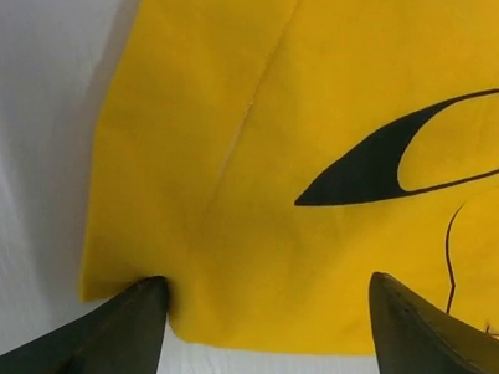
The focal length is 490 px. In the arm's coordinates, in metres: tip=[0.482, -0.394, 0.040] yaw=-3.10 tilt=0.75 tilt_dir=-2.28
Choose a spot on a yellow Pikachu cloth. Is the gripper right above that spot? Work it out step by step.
Yellow Pikachu cloth: pixel (345, 101)
Where the gripper would land: (247, 270)
Offset right in the picture ≈ 0.034 m
Offset up in the picture ≈ 0.052 m
Picture right, in the arm's axes = (cos(yaw), sin(yaw)) = (cos(-3.10), sin(-3.10)) = (-0.999, -0.042)
Picture up, in the arm's axes = (-sin(yaw), cos(yaw)) = (0.042, -0.999)
Move = offset right × picture right + offset up × picture up = 0.034 × (-0.999, -0.042) + 0.052 × (0.042, -0.999) = (-0.032, -0.053) m
Target = tip + move = (0.482, -0.394) + (-0.032, -0.053) = (0.450, -0.447) m
Distance to move = √((-0.032)² + (-0.053)²) = 0.062 m
Lined up (within 0.02 m)? 0.062 ≥ 0.02, so no
